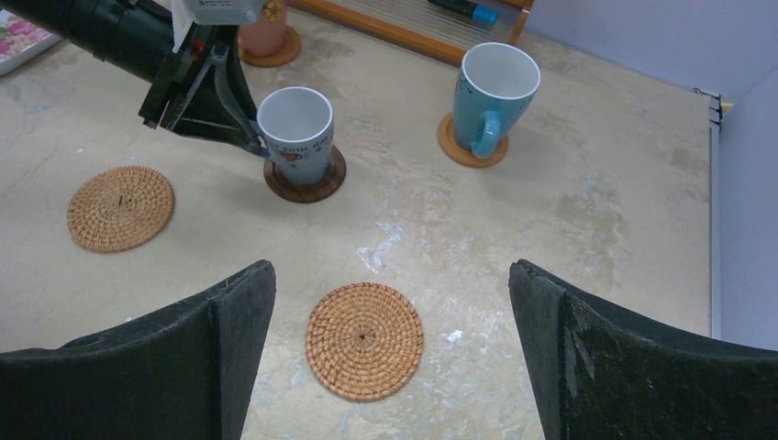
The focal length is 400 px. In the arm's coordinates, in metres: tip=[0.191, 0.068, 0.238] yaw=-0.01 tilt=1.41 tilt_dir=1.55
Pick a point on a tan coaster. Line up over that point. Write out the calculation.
Tan coaster: at (363, 338)
Where the gripper would land: (372, 373)
Offset right in the image ≈ -0.008 m
Offset up in the image ≈ 0.030 m
Image right, in the arm's axes = (cos(yaw), sin(yaw)) = (cos(-0.01), sin(-0.01)) = (1.000, -0.010)
Image up, in the arm's axes = (-sin(yaw), cos(yaw)) = (0.010, 1.000)
Move = offset right × image right + offset up × image up = -0.008 × (1.000, -0.010) + 0.030 × (0.010, 1.000) = (-0.008, 0.030) m
Goal = tip + move = (0.191, 0.068) + (-0.008, 0.030) = (0.183, 0.098) m
Length of the move = √((-0.008)² + 0.030²) = 0.031 m
Lined up before the move (within 0.02 m)? 0.031 ≥ 0.02, so no
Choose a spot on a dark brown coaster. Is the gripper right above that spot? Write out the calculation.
Dark brown coaster: at (298, 192)
Where the gripper would land: (372, 373)
Offset right in the image ≈ -0.084 m
Offset up in the image ≈ 0.181 m
Image right, in the arm's axes = (cos(yaw), sin(yaw)) = (cos(-0.01), sin(-0.01)) = (1.000, -0.010)
Image up, in the arm's axes = (-sin(yaw), cos(yaw)) = (0.010, 1.000)
Move = offset right × image right + offset up × image up = -0.084 × (1.000, -0.010) + 0.181 × (0.010, 1.000) = (-0.082, 0.182) m
Goal = tip + move = (0.191, 0.068) + (-0.082, 0.182) = (0.109, 0.250) m
Length of the move = √((-0.082)² + 0.182²) = 0.200 m
Lined up (within 0.02 m)? 0.200 ≥ 0.02, so no
